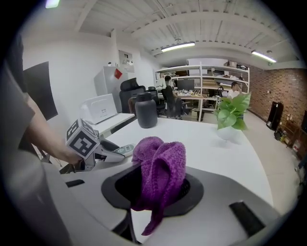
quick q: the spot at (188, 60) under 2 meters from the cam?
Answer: no
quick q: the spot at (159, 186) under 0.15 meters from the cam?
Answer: yes
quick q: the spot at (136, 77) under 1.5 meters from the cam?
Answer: no
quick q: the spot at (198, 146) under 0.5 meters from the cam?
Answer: yes
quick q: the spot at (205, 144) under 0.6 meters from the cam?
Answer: yes
